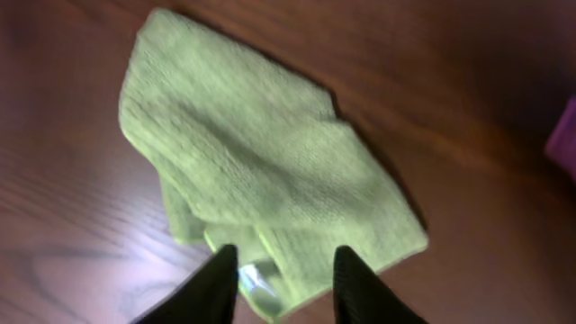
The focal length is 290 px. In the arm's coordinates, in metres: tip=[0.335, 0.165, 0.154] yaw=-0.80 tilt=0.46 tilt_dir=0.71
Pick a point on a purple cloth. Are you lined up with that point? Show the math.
Purple cloth: at (561, 147)
Going straight down, the gripper lands at: (280, 210)
Offset right in the image: about 0.209 m
Offset up in the image: about 0.052 m
Image right, in the arm's axes = (cos(yaw), sin(yaw)) = (cos(-0.80), sin(-0.80)) = (0.697, -0.717)
Image up, in the arm's axes = (-sin(yaw), cos(yaw)) = (0.717, 0.697)
Move = offset right * image right + offset up * image up = 0.209 * (0.697, -0.717) + 0.052 * (0.717, 0.697) = (0.183, -0.114) m
Target = tip + move = (0.335, 0.165) + (0.183, -0.114) = (0.518, 0.051) m
Length of the move = sqrt(0.183^2 + (-0.114)^2) = 0.216 m
Lined up (within 0.02 m)? 0.216 >= 0.02, so no
